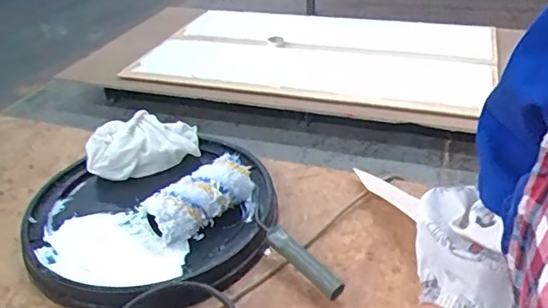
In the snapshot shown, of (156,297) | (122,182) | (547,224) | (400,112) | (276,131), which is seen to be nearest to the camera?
(547,224)

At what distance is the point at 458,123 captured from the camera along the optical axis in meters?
2.14

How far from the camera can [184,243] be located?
0.61 m

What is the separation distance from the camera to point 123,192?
2.328 ft

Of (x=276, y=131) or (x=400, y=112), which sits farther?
(x=276, y=131)

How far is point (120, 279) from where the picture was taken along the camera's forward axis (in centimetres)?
56.0

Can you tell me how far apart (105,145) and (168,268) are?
23.6 cm

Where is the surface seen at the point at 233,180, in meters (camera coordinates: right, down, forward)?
(-0.050, 0.032, 0.637)

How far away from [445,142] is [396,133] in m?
0.21

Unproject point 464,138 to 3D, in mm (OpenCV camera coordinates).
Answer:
(803, -66, 2187)

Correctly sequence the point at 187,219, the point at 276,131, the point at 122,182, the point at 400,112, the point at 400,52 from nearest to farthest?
the point at 187,219 < the point at 122,182 < the point at 400,112 < the point at 276,131 < the point at 400,52

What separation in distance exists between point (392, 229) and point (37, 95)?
91.98 inches

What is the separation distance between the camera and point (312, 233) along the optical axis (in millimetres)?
649

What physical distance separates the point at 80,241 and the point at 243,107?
187.8 cm

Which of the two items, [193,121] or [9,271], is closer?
[9,271]

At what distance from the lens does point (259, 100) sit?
2.27m

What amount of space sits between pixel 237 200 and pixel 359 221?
0.16m

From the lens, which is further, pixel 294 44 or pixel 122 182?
pixel 294 44

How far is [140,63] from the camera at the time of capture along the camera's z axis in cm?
247.6

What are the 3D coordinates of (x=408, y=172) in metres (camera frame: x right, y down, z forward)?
(0.558, 0.078, 2.156)

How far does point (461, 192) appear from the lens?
1.229ft

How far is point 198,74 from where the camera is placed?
2.46 m

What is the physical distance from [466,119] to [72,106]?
187.4 centimetres
